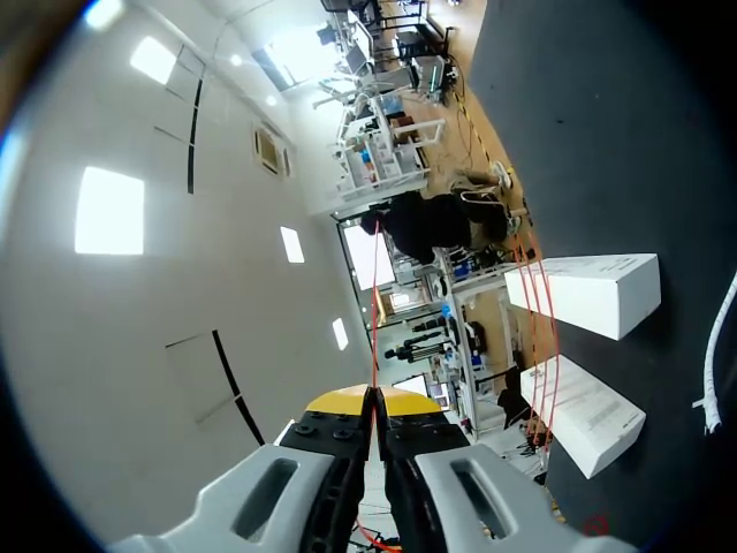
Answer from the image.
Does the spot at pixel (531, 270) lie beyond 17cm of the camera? yes
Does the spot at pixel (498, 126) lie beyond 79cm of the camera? no
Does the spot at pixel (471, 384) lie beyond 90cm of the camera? yes
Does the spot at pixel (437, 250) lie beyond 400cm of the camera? no
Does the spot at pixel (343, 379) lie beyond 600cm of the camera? no
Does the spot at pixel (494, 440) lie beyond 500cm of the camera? no
